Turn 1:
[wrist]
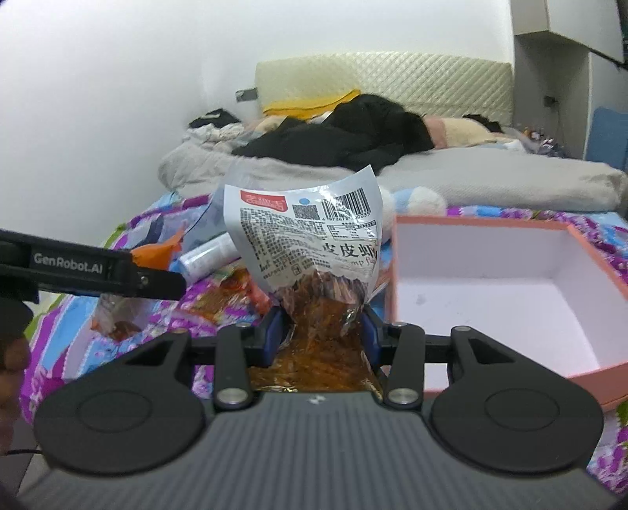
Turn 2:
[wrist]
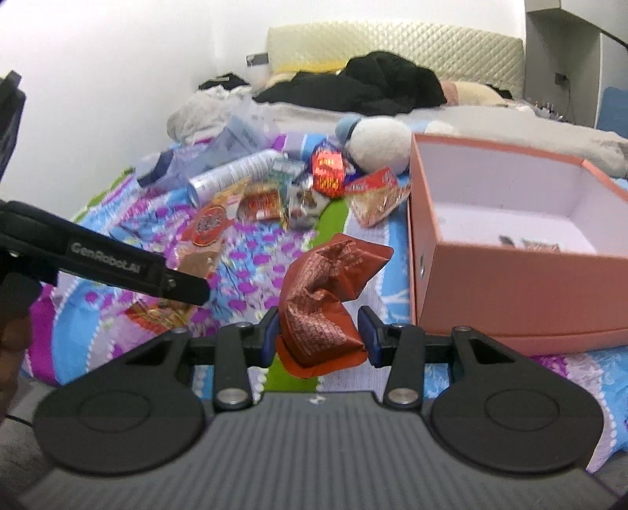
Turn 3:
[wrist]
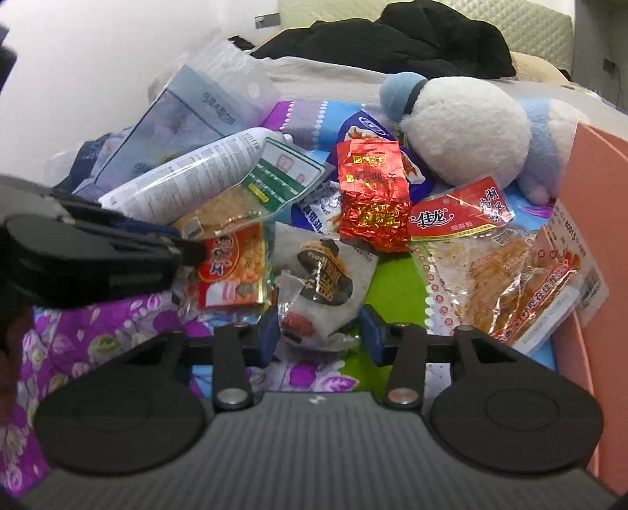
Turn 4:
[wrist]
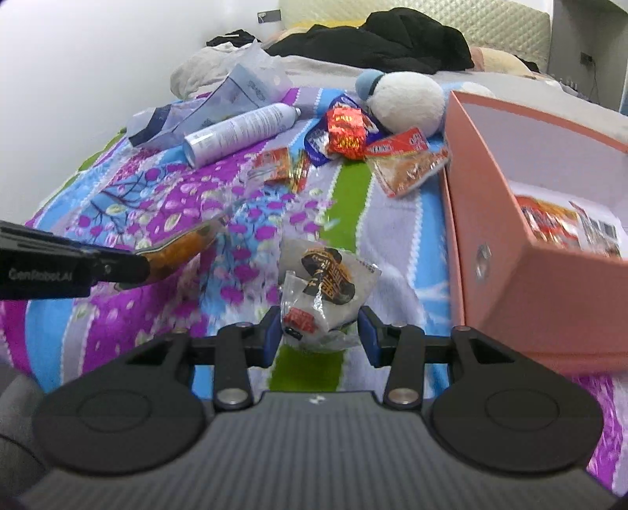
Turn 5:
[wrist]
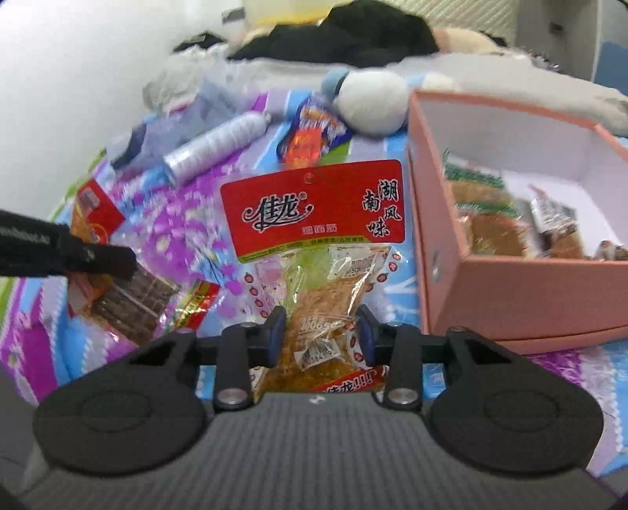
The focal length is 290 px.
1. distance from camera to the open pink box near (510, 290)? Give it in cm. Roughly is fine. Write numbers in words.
fourteen centimetres
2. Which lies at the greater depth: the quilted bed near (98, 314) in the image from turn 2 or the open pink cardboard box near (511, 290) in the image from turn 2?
the quilted bed
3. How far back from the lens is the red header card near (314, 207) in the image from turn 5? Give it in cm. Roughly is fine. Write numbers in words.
fourteen centimetres
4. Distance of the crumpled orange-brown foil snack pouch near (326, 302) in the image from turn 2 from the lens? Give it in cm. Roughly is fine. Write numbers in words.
thirteen centimetres
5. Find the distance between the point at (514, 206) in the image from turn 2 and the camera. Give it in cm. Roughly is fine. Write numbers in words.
forty-three centimetres
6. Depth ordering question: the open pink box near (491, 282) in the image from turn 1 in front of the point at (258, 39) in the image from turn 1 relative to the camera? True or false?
true
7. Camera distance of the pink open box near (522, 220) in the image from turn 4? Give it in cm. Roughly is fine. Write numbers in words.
eleven centimetres
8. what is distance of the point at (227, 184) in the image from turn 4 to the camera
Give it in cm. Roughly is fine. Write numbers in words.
thirty-eight centimetres
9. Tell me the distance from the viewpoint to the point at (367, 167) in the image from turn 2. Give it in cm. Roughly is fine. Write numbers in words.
fifty-five centimetres
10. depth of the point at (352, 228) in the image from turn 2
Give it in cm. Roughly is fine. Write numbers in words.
forty-two centimetres
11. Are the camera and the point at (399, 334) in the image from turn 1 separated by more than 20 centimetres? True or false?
false
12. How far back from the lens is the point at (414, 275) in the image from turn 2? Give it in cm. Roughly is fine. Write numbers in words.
twenty-eight centimetres
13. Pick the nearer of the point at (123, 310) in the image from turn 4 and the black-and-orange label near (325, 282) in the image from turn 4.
the black-and-orange label near (325, 282) in the image from turn 4
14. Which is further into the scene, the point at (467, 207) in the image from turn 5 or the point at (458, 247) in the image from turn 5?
the point at (467, 207) in the image from turn 5
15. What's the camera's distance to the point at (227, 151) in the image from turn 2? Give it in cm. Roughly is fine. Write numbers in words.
fifty-four centimetres
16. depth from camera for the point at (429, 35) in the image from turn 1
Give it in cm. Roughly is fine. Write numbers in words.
one hundred fifty-two centimetres
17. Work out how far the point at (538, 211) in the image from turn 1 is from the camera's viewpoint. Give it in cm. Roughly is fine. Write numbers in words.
fifty-four centimetres
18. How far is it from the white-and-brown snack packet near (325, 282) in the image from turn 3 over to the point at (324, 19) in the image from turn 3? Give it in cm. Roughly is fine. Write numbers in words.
one hundred seventy-seven centimetres
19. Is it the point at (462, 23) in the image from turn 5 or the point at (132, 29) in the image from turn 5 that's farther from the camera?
the point at (462, 23) in the image from turn 5
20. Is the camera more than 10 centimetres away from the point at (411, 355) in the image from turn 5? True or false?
false
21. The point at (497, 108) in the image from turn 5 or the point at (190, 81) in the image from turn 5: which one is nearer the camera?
the point at (497, 108) in the image from turn 5
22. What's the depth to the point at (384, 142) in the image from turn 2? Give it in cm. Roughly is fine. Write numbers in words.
fifty-two centimetres
